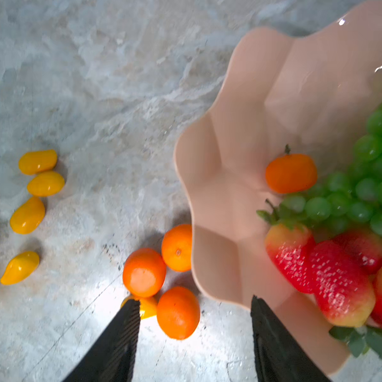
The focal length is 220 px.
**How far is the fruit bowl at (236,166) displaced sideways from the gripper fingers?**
From here, 4.4 cm to the right.

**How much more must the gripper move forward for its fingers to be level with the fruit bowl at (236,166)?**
Still 13.1 cm.

